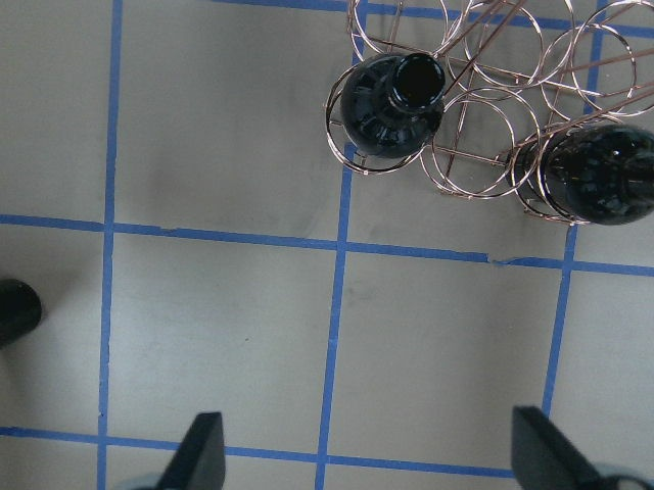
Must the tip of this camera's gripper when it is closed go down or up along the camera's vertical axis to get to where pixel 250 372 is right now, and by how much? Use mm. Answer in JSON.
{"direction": "down", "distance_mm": 81}

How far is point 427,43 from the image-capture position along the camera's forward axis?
468 mm

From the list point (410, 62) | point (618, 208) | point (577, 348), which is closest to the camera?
point (410, 62)

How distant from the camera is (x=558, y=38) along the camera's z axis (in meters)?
0.463

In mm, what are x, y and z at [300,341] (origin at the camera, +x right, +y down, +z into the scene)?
(-35, 107, 508)

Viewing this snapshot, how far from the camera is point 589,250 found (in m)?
0.494

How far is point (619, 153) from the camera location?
31.6 centimetres

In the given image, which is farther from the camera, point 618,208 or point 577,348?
point 577,348

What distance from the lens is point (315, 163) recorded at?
485 millimetres

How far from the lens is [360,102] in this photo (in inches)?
12.44

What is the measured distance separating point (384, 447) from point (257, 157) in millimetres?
344

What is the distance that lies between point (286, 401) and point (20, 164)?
1.231ft

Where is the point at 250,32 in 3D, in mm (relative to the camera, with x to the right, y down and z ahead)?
(-82, -209, 469)

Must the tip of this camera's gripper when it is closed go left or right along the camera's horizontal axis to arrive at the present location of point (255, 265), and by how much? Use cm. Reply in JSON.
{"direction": "left", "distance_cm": 9.2}

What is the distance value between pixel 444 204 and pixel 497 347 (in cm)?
16.5

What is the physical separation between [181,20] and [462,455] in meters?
0.547

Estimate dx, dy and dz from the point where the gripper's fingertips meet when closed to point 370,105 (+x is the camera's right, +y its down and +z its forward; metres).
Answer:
(0.013, -0.149, 0.148)

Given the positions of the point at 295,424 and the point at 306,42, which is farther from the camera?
the point at 295,424

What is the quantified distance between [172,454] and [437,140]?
0.448 m

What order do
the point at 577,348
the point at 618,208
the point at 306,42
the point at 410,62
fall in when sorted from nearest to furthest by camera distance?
1. the point at 410,62
2. the point at 618,208
3. the point at 306,42
4. the point at 577,348

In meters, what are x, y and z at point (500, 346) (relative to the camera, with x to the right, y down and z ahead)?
(0.179, 0.113, 0.507)

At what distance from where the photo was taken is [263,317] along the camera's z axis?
0.505 meters

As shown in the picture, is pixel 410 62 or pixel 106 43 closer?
pixel 410 62

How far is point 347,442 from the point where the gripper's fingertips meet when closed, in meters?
0.397

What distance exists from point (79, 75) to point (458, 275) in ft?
1.443

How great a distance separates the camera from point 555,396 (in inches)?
20.21

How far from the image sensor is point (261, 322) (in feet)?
1.659
